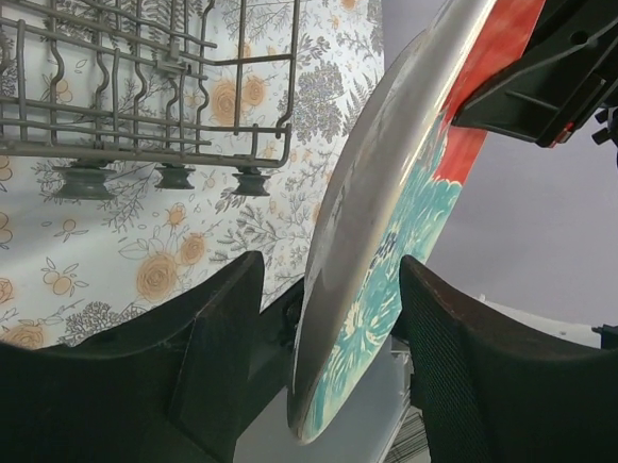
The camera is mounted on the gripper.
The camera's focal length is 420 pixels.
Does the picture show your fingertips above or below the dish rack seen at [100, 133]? below
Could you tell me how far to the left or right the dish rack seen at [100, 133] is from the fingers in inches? 6.3 in to the left
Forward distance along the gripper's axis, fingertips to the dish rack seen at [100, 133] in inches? 5.6 in
